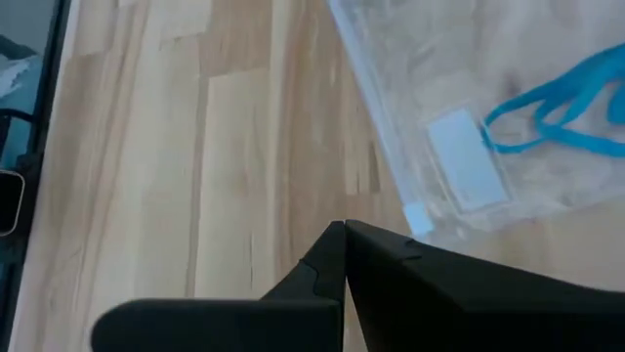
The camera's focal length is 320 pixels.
(1) Which is farther out, the point at x=592, y=36 or the point at x=153, y=133?
Solution: The point at x=153, y=133, it's more distant.
(2) What's the depth to the point at x=98, y=205?
Solution: Looks like 0.209 meters.
(3) Quick one: depth of the point at x=237, y=66?
Solution: About 0.200 meters from the camera.
(4) Please tell me the depth of the point at x=146, y=56 as seen from the camera.
Solution: Approximately 0.225 meters.
